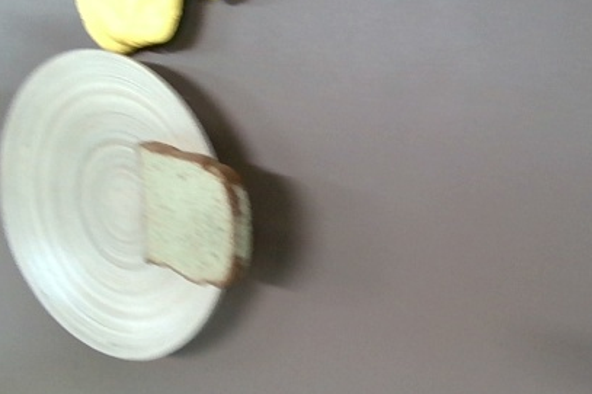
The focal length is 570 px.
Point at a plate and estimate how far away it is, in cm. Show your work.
Location: (83, 112)
Edge pixels: (99, 52), (115, 355)
Span in pixels = √((115 − 99)² + (355 − 52)²) = 303 px
Real span ≈ 29.5 cm
Depth = focal length × real span / span in pixels = 570 × 29.5 / 303 = 55.5 cm
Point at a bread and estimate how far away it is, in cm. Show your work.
Location: (197, 207)
Edge pixels: (193, 153), (201, 283)
Span in pixels = √((201 − 193)² + (283 − 153)²) = 130 px
Real span ≈ 11.3 cm
Depth = focal length × real span / span in pixels = 570 × 11.3 / 130 = 49.5 cm
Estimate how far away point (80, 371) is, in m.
0.656
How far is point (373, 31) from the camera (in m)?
0.431
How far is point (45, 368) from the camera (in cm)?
68.3
